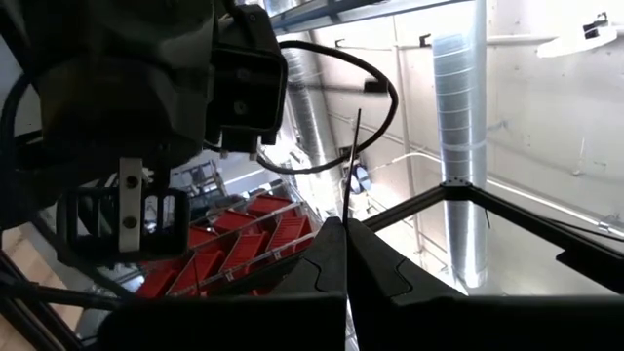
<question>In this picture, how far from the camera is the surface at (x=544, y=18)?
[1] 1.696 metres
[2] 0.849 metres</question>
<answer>1</answer>
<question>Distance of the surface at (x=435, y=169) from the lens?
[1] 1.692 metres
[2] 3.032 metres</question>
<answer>2</answer>
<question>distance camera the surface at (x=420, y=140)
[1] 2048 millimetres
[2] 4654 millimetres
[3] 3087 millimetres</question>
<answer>3</answer>
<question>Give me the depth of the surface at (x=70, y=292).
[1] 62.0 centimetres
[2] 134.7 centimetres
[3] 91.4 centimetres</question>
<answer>1</answer>
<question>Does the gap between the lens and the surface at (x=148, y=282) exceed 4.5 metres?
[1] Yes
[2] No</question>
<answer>2</answer>
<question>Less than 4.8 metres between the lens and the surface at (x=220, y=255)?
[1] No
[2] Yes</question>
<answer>2</answer>
